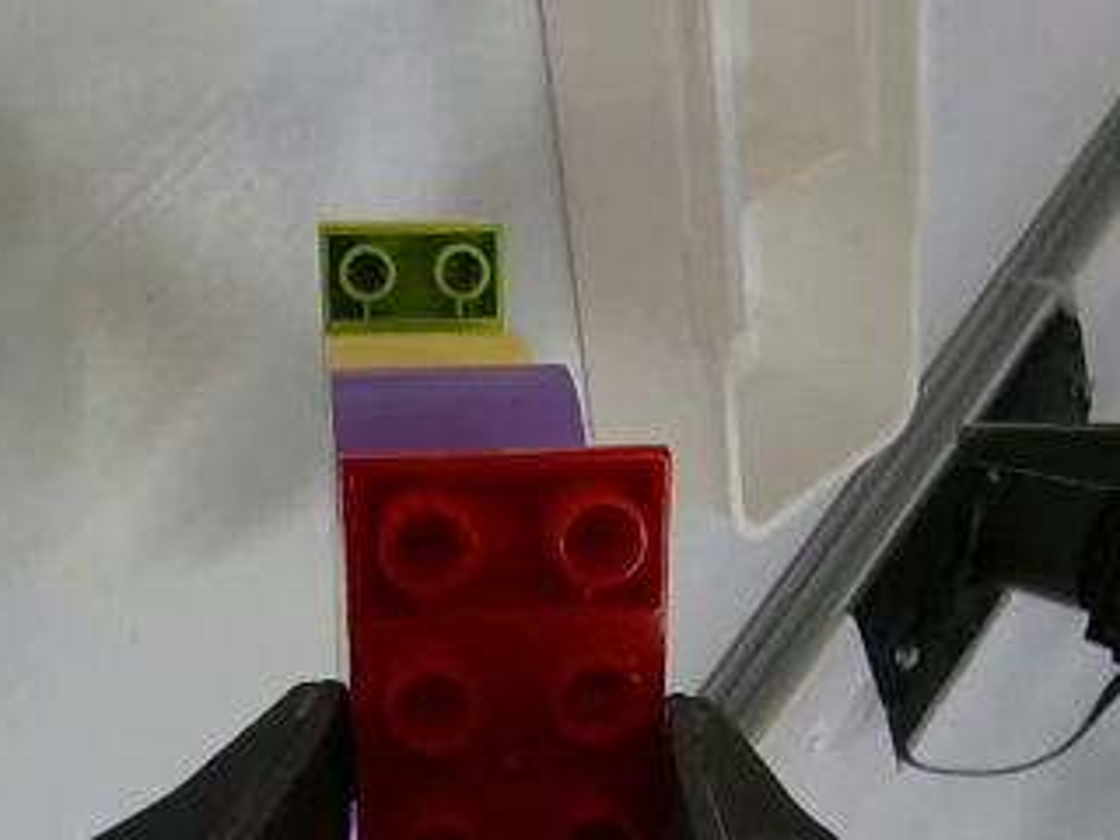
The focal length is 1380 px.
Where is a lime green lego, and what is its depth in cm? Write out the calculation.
Location: (393, 278)
Endpoints: (323, 280), (502, 280)
Size in pixels = 502 − 323 = 179 px
Actual size ≈ 3.1 cm
Depth = focal length × actual size ÷ size in pixels = 1380 × 3.1 ÷ 179 = 23.9 cm
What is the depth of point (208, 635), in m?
0.341
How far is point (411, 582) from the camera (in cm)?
13.0
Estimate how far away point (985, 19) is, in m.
0.530
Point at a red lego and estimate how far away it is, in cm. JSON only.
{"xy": [505, 575], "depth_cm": 13.3}
